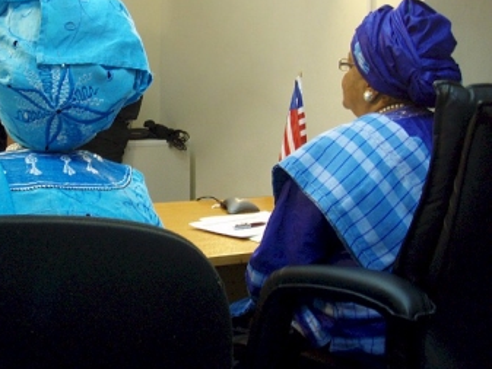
* **estimated 3D distance, the purple head wrap at 406,51 to the white paper on table at 232,222:** 0.8 meters.
* **the white paper on table at 232,222 depth (from camera):** 3.1 meters.
* **estimated depth of the purple head wrap at 406,51:** 2.7 meters.
* **distance from camera to the blue embroidered head wrap at 56,53:** 2.0 meters.
